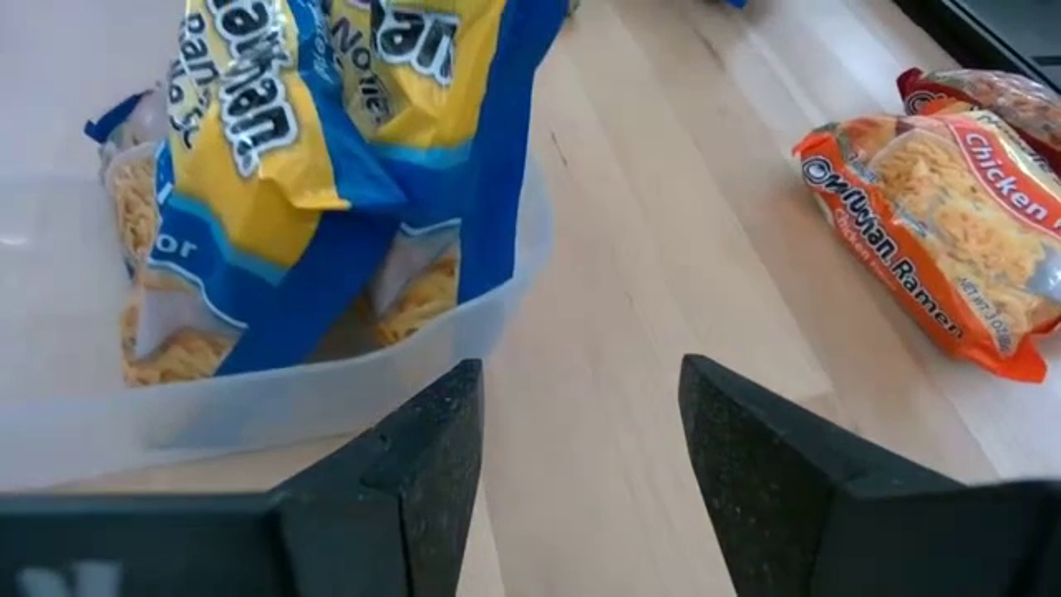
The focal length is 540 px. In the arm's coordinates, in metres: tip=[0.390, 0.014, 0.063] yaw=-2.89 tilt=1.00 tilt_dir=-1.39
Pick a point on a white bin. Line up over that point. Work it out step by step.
White bin: pixel (60, 300)
Spot straight below the gripper: (538, 497)
Offset right in the image: about -0.160 m
Offset up in the image: about 0.053 m
Image right, in the arm's axes = (cos(yaw), sin(yaw)) = (cos(-2.89), sin(-2.89)) = (-0.969, -0.249)
Image up, in the arm's axes = (-sin(yaw), cos(yaw)) = (0.249, -0.969)
Move = offset right * image right + offset up * image up = -0.160 * (-0.969, -0.249) + 0.053 * (0.249, -0.969) = (0.168, -0.012) m
Target = tip + move = (0.390, 0.014) + (0.168, -0.012) = (0.558, 0.002) m
Distance to move = sqrt(0.168^2 + (-0.012)^2) = 0.168 m
Lined up before moving (within 0.02 m)? 0.168 >= 0.02, so no
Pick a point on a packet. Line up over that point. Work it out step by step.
Packet: pixel (937, 193)
Spot straight below the gripper: (538, 497)
Offset right in the image: about 0.159 m
Offset up in the image: about 0.116 m
Image right, in the arm's axes = (cos(yaw), sin(yaw)) = (cos(-2.89), sin(-2.89)) = (-0.969, -0.249)
Image up, in the arm's axes = (-sin(yaw), cos(yaw)) = (0.249, -0.969)
Move = offset right * image right + offset up * image up = 0.159 * (-0.969, -0.249) + 0.116 * (0.249, -0.969) = (-0.125, -0.152) m
Target = tip + move = (0.390, 0.014) + (-0.125, -0.152) = (0.265, -0.138) m
Distance to move = sqrt((-0.125)^2 + (-0.152)^2) = 0.197 m
Lined up before moving (within 0.02 m)? 0.197 >= 0.02, so no
